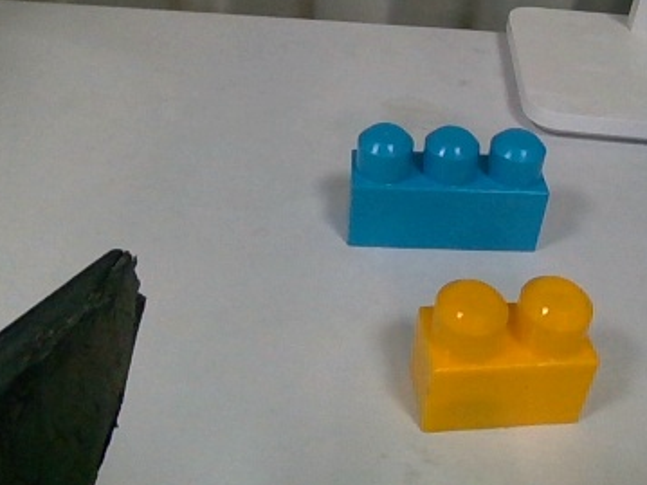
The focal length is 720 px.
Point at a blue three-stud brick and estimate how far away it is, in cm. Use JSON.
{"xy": [440, 197], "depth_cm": 35.4}
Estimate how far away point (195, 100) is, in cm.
48.9
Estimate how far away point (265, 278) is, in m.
0.35
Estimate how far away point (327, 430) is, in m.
0.28
